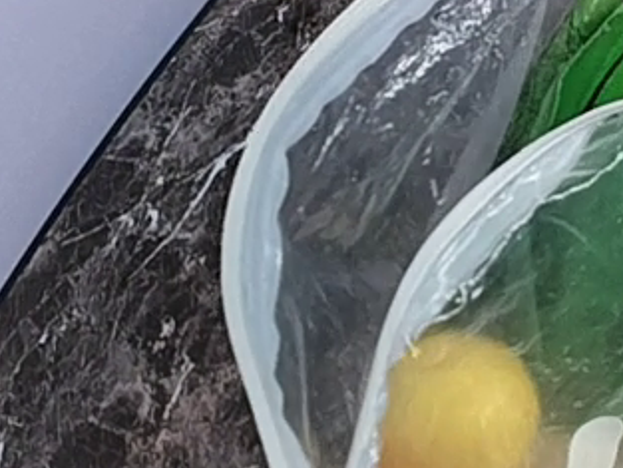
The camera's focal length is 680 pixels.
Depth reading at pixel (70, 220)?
563 mm
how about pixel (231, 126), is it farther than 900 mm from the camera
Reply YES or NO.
NO
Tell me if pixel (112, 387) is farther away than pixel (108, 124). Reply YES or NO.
NO
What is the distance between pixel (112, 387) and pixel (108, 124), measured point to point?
290 mm
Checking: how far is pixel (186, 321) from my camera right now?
462 mm
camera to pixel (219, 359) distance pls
436 mm
